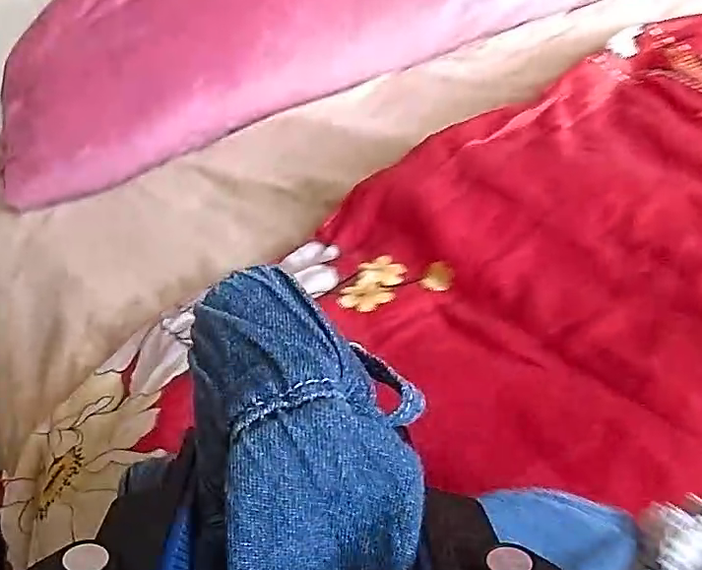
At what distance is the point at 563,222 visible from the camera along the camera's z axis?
306 millimetres

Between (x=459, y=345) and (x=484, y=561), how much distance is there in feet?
0.697

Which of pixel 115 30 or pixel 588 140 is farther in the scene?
pixel 115 30

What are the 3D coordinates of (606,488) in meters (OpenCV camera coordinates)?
(0.095, 0.073, 0.201)

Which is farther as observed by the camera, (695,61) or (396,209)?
(695,61)

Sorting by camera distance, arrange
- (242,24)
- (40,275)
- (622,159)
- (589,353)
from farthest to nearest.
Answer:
(242,24), (40,275), (622,159), (589,353)

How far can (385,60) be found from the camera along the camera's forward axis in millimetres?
599

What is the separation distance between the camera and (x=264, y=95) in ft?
1.920

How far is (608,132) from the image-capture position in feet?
1.207

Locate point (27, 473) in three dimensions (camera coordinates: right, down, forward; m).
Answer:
(-0.180, 0.106, 0.295)

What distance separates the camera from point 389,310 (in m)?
0.313

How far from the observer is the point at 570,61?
0.526m

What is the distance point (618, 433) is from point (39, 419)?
328mm

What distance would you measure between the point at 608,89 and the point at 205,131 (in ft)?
1.258

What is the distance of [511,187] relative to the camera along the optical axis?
33.5 centimetres

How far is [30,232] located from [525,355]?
0.508 meters

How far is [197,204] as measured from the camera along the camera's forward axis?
0.501 m

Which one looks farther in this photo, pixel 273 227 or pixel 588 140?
pixel 273 227

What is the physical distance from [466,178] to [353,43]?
30.2 cm

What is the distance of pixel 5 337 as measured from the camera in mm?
433

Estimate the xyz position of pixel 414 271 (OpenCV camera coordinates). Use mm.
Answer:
(35, -8, 336)

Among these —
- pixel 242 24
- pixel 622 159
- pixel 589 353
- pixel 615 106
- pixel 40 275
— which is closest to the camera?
pixel 589 353

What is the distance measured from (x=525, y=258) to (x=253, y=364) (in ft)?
0.752
